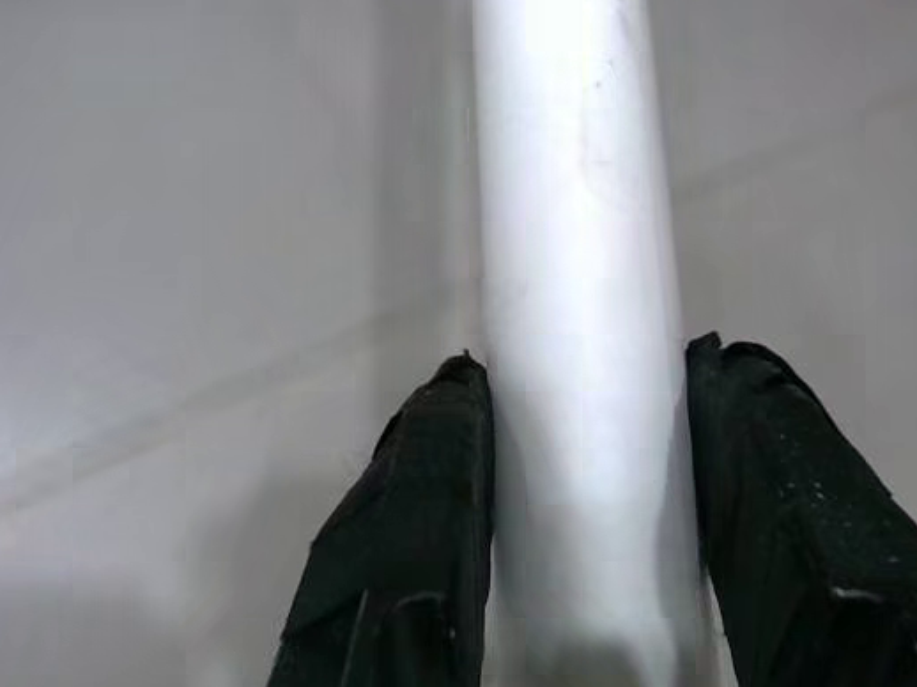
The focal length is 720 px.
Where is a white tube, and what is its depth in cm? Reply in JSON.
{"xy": [606, 641], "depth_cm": 8.1}
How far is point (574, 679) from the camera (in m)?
0.081
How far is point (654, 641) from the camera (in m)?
0.081
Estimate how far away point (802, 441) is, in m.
0.072
